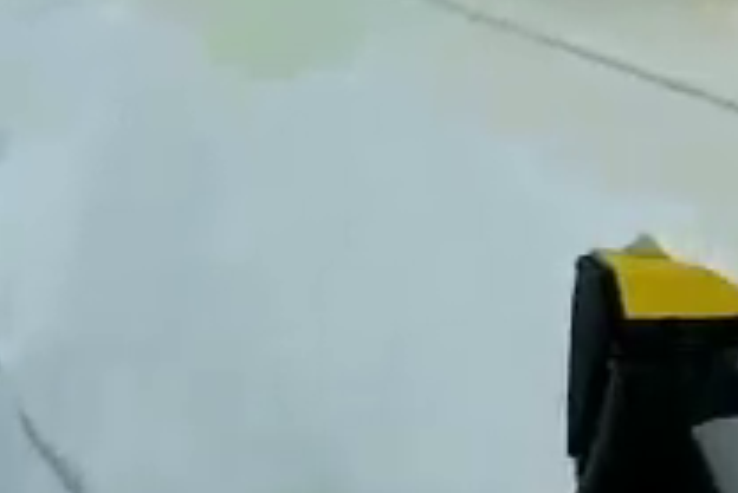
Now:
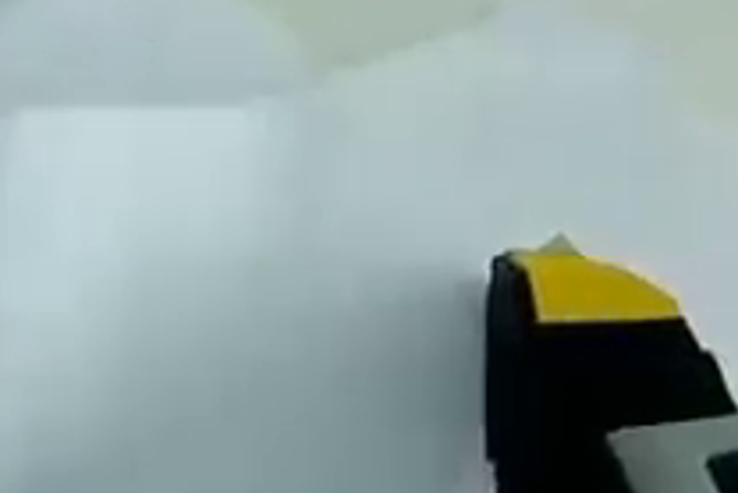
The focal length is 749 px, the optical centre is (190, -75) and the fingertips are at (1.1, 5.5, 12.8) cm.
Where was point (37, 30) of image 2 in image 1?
[10, 69]
